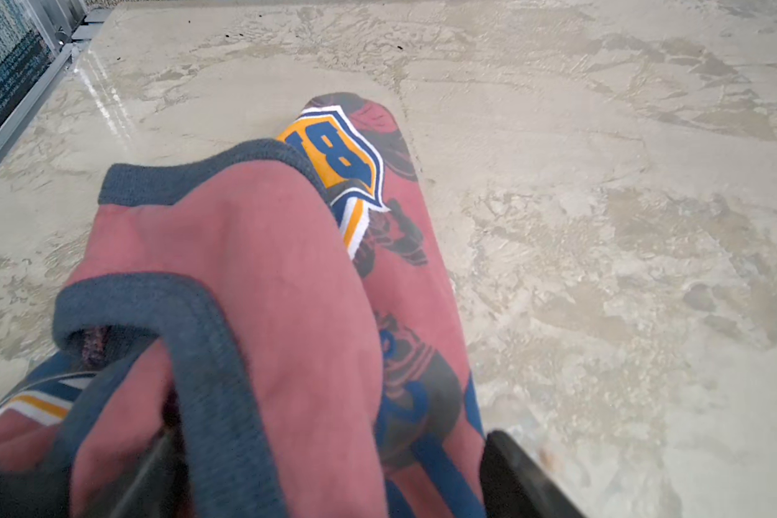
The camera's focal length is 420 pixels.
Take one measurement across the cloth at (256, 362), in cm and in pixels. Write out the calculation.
Physical size ≈ 13.9 cm
Endpoints: (19, 388), (463, 340)
Size in the image = √((463 − 19)² + (388 − 340)²) = 447 px
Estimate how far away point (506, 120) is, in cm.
26.5
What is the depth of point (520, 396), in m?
0.167
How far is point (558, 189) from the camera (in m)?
0.229
